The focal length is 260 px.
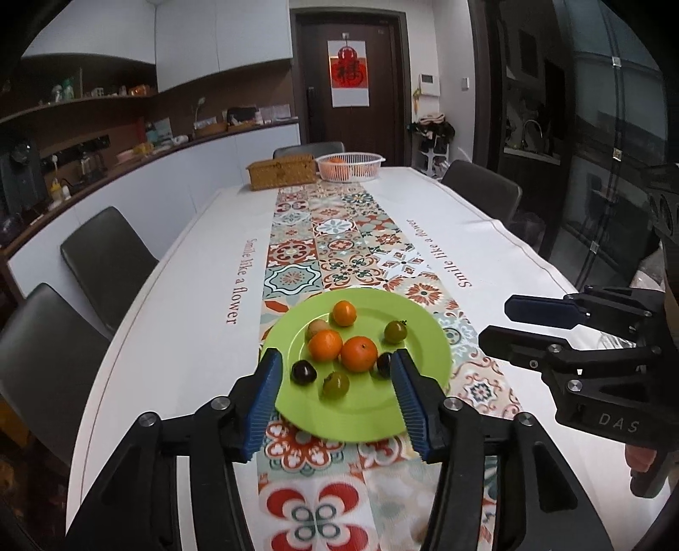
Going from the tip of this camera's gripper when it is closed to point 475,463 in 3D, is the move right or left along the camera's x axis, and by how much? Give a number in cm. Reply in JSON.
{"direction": "right", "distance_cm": 3.8}

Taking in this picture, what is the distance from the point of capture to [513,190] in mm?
552

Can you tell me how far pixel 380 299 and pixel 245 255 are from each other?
31.0cm

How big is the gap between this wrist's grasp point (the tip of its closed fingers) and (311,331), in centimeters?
18.4

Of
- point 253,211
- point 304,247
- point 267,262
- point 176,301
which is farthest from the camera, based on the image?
point 253,211

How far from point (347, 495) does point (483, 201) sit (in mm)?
786

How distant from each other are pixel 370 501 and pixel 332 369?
0.501ft

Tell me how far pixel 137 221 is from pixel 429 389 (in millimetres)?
1405

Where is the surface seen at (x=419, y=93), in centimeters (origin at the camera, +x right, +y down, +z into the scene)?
(71.3, -167.9, 170.1)

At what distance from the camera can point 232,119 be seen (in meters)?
1.568

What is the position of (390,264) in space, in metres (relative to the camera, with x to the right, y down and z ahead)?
(0.096, -0.041, 0.456)

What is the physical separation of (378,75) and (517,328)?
94.50 inches

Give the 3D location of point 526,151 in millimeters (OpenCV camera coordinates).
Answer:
(1820, -1314, 1749)

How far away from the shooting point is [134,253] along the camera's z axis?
820 mm

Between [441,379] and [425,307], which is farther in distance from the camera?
[425,307]

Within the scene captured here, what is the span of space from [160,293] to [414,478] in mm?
515

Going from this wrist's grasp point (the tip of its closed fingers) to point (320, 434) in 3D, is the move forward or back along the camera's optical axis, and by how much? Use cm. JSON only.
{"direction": "forward", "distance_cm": 8.0}

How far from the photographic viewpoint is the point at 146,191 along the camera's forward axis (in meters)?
1.059

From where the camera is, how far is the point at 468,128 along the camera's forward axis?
1518 mm

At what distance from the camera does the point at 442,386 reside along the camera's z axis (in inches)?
9.40

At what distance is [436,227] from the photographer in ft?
1.872

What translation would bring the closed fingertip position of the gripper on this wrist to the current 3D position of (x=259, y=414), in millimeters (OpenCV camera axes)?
(-27, 11, -48)

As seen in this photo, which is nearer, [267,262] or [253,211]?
[267,262]

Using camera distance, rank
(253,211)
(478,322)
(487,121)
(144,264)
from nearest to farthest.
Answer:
1. (478,322)
2. (253,211)
3. (144,264)
4. (487,121)

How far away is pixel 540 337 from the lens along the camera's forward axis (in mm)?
98

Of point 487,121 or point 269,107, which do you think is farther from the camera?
point 269,107

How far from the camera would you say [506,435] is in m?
0.063
